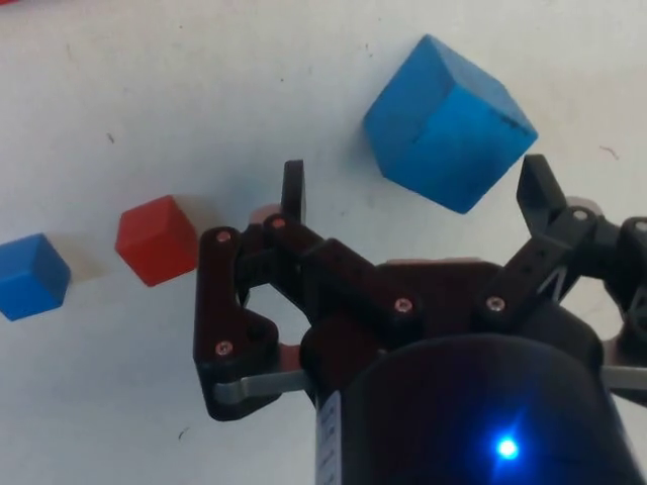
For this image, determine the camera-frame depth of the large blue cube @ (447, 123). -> 24.4 centimeters
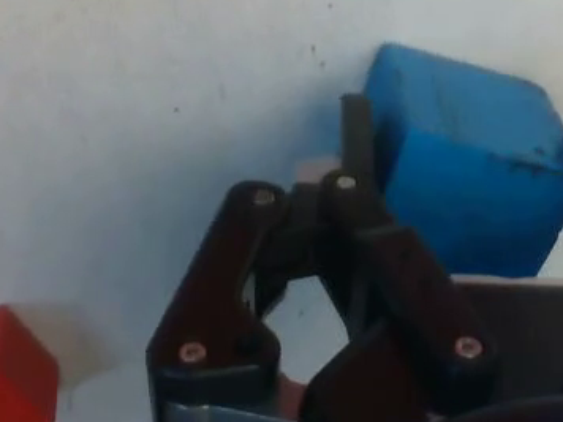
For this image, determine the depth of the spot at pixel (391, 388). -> 13.8 centimeters
